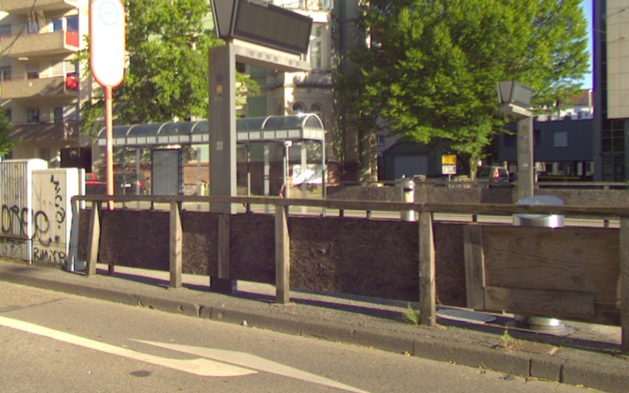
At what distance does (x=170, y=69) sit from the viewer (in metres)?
30.1

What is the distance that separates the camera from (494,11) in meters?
29.9

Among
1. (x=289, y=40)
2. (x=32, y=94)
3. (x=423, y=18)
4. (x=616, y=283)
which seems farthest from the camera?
(x=32, y=94)

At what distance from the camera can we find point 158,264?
7.36 m

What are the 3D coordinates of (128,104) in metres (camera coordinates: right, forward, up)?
(-9.45, 32.56, 4.57)

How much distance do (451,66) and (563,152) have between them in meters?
44.3

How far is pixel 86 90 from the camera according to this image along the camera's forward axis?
38.9 m

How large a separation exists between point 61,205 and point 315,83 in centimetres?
2787

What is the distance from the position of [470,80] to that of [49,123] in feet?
82.5

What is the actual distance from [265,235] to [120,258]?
216cm

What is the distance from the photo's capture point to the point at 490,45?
29849 mm

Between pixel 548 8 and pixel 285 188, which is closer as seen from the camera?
pixel 285 188

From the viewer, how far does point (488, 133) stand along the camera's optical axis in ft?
118

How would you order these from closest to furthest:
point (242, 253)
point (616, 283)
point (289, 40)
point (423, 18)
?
point (616, 283), point (242, 253), point (289, 40), point (423, 18)

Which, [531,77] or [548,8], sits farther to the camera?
[548,8]

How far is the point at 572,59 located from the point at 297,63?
30.9 meters

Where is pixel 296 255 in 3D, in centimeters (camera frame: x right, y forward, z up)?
(-19, 656, -56)

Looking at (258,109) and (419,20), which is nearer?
(419,20)

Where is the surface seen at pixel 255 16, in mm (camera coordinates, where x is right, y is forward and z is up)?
(-658, 7264, 1943)

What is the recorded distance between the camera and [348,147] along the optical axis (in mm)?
41359

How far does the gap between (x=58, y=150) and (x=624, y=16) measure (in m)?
32.2

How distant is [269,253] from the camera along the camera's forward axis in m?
6.69

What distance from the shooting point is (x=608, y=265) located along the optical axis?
528cm
